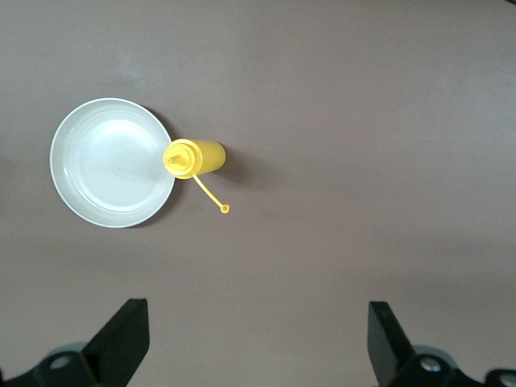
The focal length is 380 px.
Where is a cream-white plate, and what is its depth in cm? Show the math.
Pixel: (112, 178)
Opposite edges: (105, 98), (117, 227)
Apparent size = √((117 - 105)² + (227 - 98)²) = 130 px
Real size ≈ 19.8 cm
Depth = focal length × real size / apparent size = 380 × 19.8 / 130 = 57.9 cm
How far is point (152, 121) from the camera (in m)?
0.56
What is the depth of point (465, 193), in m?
0.57
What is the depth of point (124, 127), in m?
0.58
